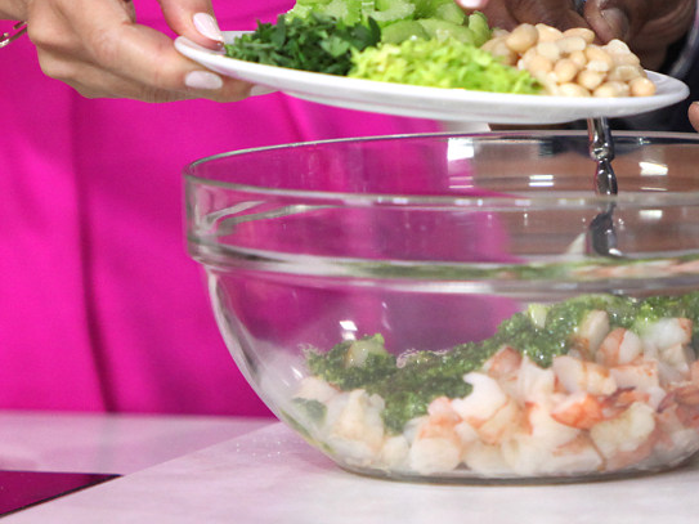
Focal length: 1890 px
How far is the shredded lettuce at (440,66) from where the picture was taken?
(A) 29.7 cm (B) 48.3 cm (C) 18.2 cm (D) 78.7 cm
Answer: D
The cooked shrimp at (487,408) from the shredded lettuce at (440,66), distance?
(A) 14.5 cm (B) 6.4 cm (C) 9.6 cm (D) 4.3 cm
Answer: A
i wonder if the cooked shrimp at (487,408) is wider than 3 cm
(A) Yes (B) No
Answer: B
